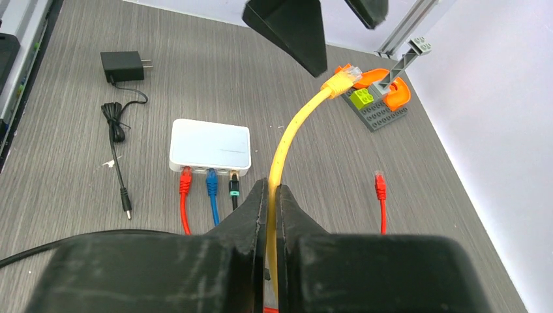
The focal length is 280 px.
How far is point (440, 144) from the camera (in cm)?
59.0
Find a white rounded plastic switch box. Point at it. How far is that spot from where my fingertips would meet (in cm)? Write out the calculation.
Where the fingertips would meet: pixel (272, 189), depth ≈ 14.9 cm
White rounded plastic switch box: pixel (210, 145), depth ≈ 37.2 cm
Forward = object depth - fingertip depth = 37.2 - 14.9 = 22.3 cm
Right of the fingertips ≈ -8.6 cm
Down from the fingertips ≈ -3.3 cm
Distance = √(forward² + right² + down²) = √(22.3² + (-8.6)² + (-3.3)²) = 24.1 cm
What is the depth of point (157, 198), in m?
0.336
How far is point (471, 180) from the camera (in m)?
0.549
